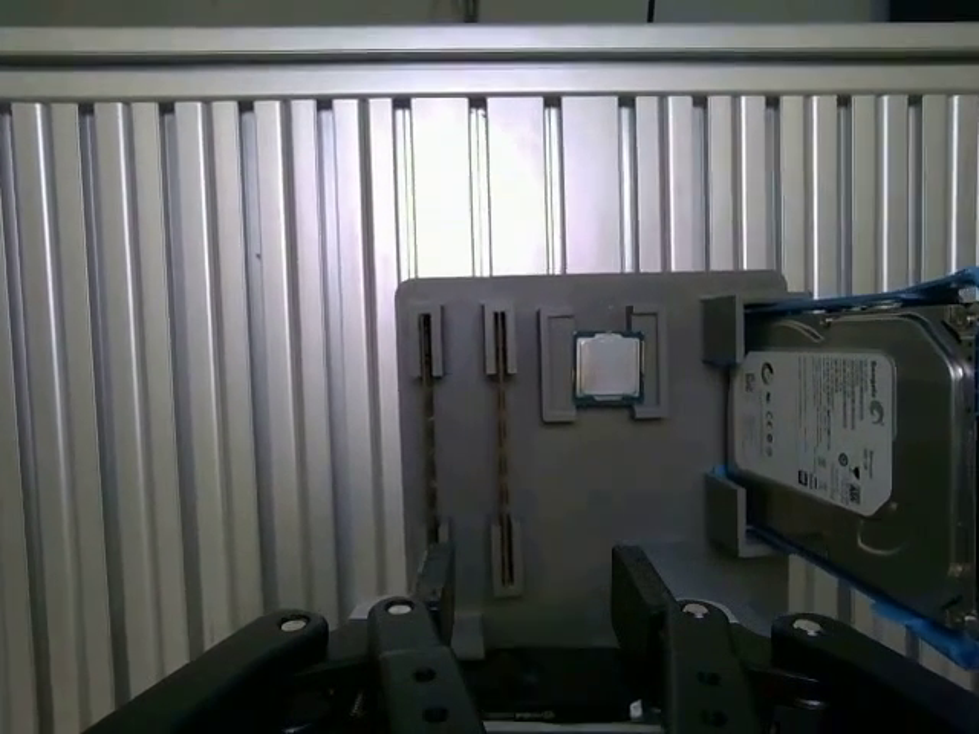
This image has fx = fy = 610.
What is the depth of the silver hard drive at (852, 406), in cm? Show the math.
Real span: about 9.9 cm
Opposite edges: (851, 577), (854, 311)
Span in the image = sqrt((854 - 851)^2 + (577 - 311)^2) = 266 px
Distance = focal length * real span / span in the image = 610 * 9.9 / 266 = 22.7 cm
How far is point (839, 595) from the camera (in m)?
0.335
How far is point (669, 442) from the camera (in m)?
0.316
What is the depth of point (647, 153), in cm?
31.6
